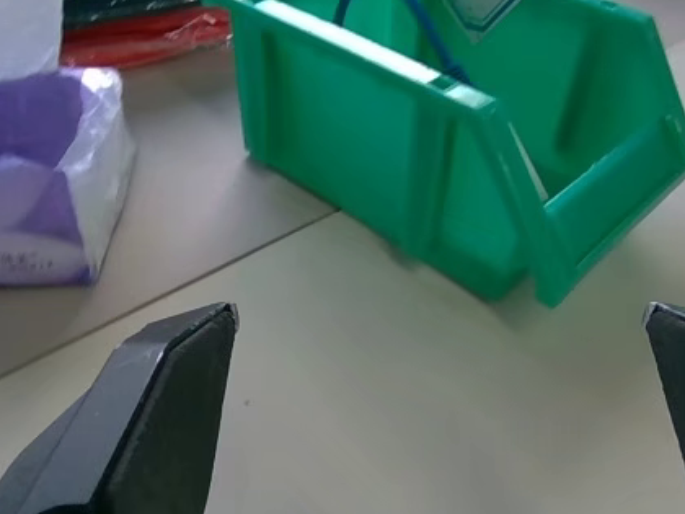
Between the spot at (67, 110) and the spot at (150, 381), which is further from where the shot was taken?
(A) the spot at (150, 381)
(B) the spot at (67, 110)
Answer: B
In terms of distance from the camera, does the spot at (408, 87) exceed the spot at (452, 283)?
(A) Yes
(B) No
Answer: B
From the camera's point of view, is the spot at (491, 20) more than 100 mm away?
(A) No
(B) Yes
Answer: B
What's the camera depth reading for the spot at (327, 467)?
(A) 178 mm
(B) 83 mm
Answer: A
